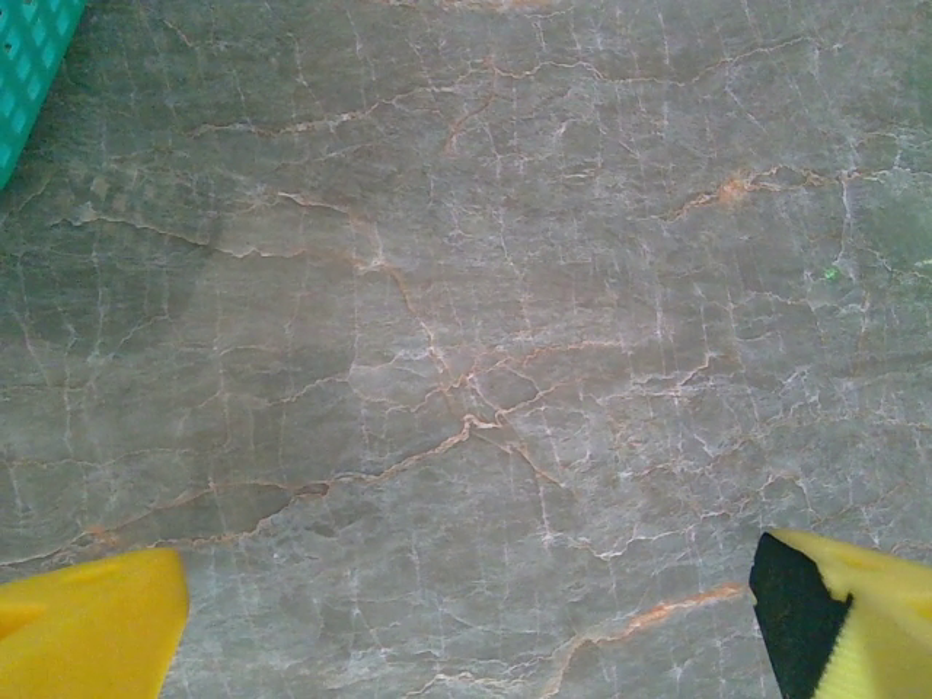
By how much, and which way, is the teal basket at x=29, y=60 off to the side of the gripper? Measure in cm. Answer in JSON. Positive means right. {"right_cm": -12.0}
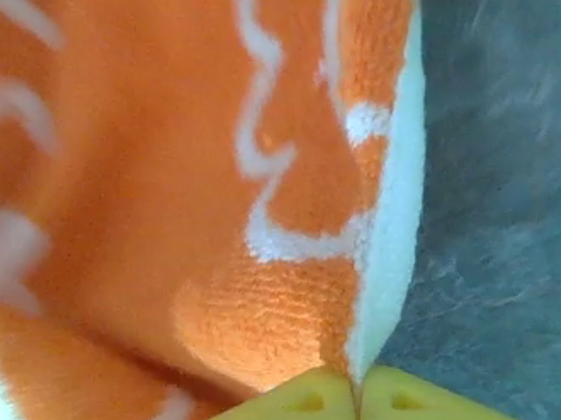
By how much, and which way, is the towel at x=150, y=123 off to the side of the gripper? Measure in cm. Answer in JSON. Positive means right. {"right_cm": -5.9}
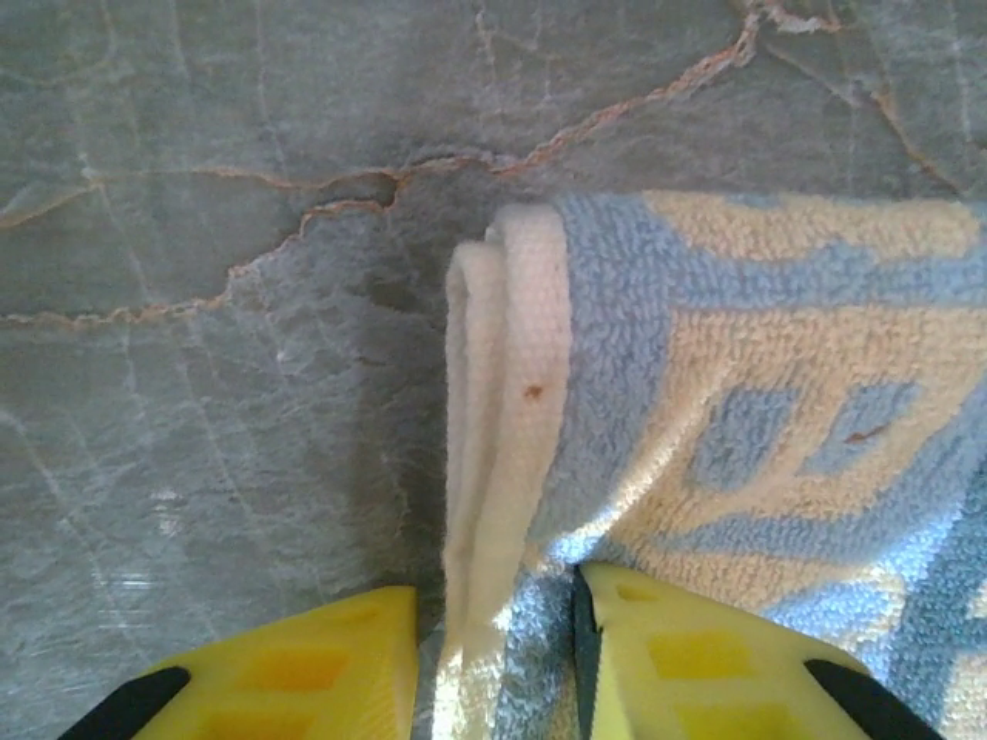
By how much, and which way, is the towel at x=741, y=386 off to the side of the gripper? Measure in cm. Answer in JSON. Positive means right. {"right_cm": 3.2}
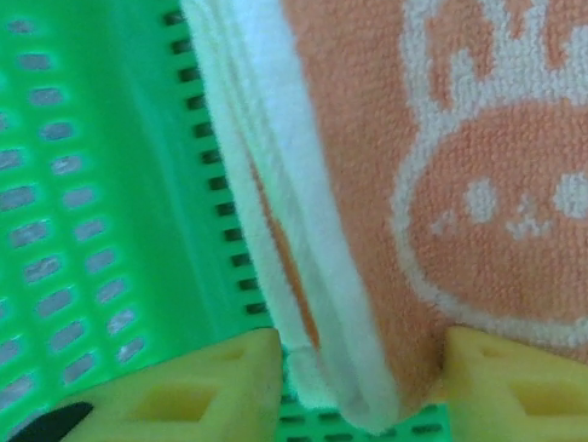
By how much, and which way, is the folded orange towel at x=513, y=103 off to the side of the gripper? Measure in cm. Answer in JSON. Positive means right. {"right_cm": 2.3}
